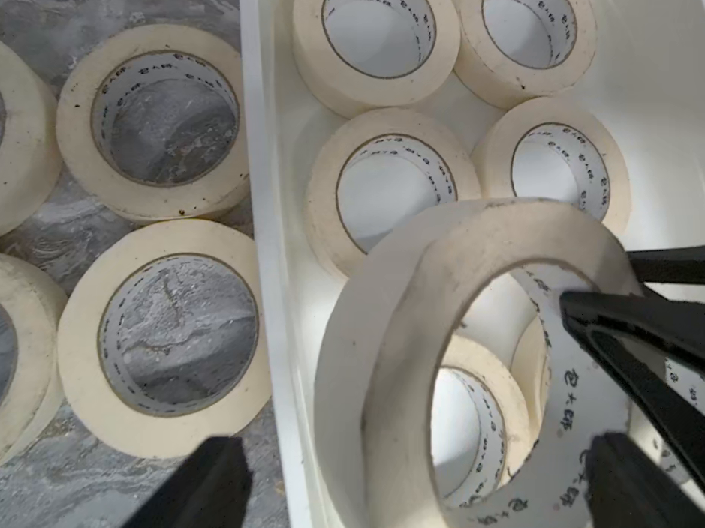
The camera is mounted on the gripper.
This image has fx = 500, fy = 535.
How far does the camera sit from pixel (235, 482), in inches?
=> 3.8
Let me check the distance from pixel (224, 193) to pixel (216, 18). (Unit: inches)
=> 5.2
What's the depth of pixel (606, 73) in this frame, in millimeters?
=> 388
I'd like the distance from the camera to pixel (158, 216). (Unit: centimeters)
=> 29.9
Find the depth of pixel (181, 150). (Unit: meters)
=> 0.339
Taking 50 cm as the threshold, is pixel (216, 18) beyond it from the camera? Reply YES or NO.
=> NO
